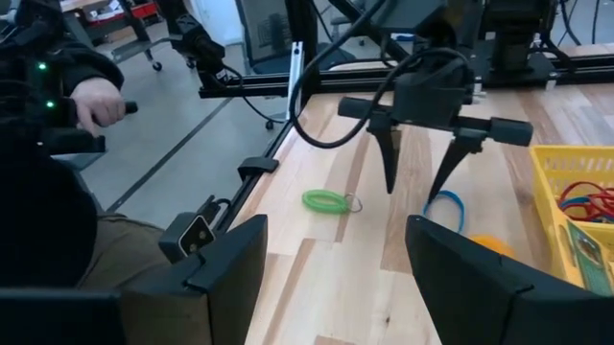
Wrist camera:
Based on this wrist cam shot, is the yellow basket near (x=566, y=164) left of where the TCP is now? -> nope
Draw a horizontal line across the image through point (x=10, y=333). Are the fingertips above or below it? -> above
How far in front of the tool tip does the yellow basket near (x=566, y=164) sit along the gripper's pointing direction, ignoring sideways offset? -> 0.202 meters
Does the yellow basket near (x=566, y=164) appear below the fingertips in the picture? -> nope
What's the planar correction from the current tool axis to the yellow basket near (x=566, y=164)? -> 0.252 meters to the right, 0.046 meters down
